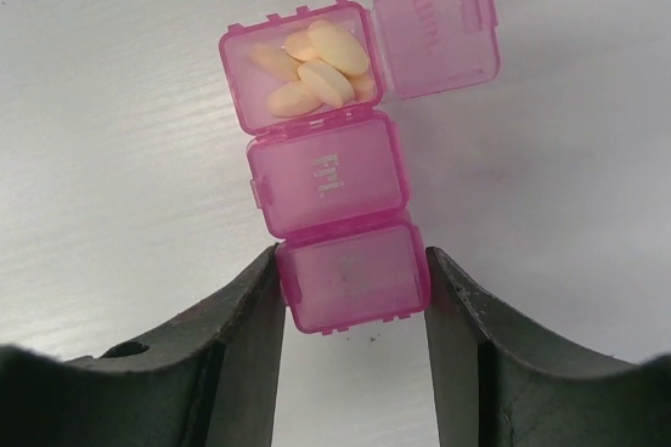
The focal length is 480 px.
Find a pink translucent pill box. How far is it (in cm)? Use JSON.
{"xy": [328, 171], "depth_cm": 12.2}
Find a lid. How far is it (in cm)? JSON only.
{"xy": [434, 9], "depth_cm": 9.8}
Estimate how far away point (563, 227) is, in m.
0.167
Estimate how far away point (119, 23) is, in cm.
16.0
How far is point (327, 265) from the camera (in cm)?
12.6
